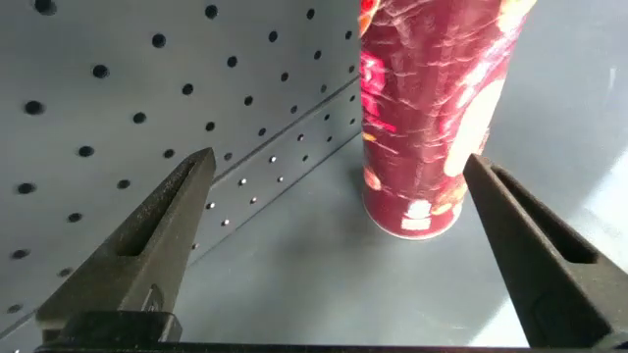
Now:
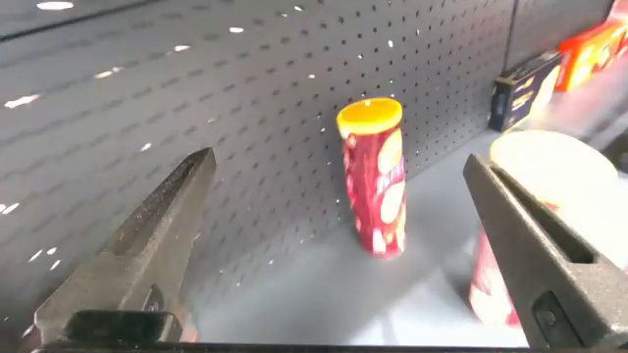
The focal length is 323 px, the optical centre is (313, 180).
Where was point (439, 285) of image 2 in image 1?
hidden
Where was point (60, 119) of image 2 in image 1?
out of view
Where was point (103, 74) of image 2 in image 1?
out of view
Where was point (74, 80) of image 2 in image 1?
out of view
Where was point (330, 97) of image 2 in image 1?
out of view
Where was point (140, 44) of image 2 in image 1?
out of view
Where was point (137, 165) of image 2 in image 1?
out of view
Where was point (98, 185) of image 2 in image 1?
out of view
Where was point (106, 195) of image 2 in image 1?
out of view
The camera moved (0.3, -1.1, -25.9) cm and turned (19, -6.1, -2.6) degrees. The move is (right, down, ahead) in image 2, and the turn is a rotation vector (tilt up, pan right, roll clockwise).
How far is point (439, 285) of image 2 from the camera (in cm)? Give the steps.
Match in image 1: hidden, so can't triangulate
Depth by eye ≈ 40.5 cm
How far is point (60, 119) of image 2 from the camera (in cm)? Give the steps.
Match in image 1: out of view, so can't triangulate
Depth by eye ≈ 25.1 cm
